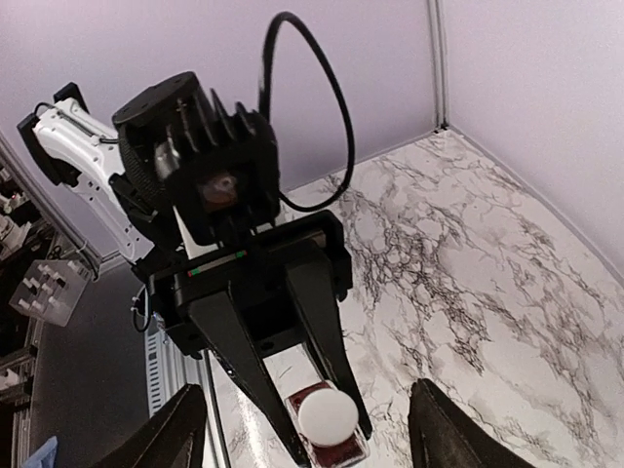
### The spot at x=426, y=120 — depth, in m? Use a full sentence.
The z-distance from the camera to the spot at x=426, y=120 is 0.861m.

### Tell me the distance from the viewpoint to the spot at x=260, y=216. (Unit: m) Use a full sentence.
Seen from the camera, the spot at x=260, y=216 lies at a depth of 0.125m.

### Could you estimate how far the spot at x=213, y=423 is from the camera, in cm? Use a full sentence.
Looking through the camera, the spot at x=213, y=423 is about 45.3cm away.

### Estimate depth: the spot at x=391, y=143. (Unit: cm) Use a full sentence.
Measured from the camera, the spot at x=391, y=143 is 86.8cm away.

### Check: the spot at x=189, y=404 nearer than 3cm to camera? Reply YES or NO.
NO

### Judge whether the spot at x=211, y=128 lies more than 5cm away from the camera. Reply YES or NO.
YES

